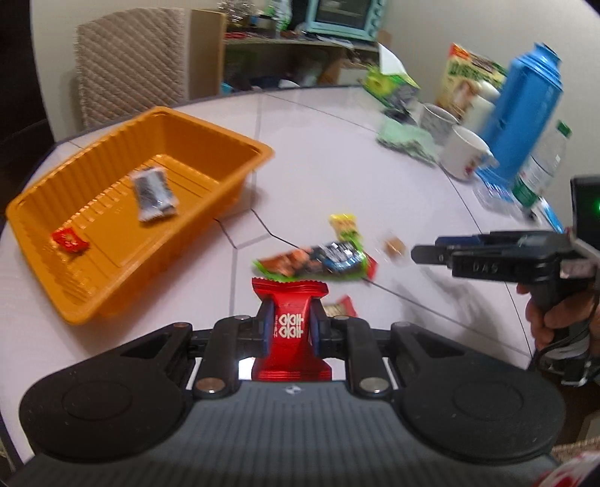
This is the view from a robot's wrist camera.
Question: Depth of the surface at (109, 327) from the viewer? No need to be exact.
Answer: 212 mm.

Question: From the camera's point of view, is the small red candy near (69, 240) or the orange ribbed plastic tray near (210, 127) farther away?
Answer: The orange ribbed plastic tray.

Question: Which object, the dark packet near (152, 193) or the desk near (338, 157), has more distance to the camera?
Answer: The desk.

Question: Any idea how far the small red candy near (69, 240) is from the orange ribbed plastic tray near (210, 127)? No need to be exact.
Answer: 219 mm.

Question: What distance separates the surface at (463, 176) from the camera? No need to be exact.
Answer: 463 mm.

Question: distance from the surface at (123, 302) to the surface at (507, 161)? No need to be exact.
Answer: 692 mm.

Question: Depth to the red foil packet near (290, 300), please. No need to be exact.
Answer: 133 mm.

